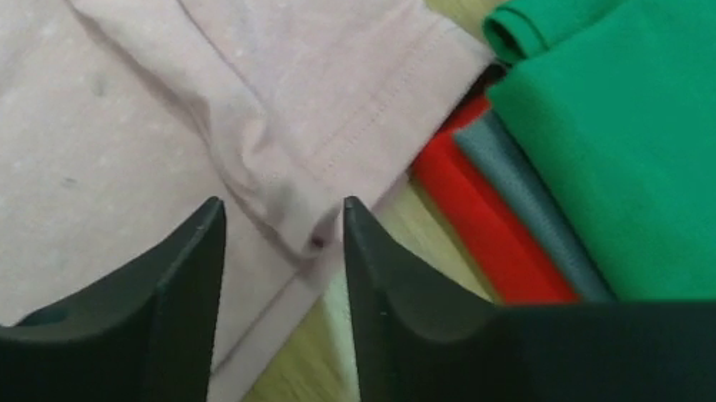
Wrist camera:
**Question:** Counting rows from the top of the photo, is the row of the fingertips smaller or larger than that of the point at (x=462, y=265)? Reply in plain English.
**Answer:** The row number is smaller for the fingertips.

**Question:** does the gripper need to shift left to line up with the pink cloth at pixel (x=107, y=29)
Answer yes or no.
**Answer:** Yes.

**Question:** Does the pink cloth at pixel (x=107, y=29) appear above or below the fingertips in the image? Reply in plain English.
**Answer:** In the image, the pink cloth at pixel (x=107, y=29) is above the fingertips.

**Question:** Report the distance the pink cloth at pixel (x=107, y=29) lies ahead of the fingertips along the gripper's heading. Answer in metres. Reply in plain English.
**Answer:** The approach-axis offset between the TCP and the pink cloth at pixel (x=107, y=29) is 0.068 metres.

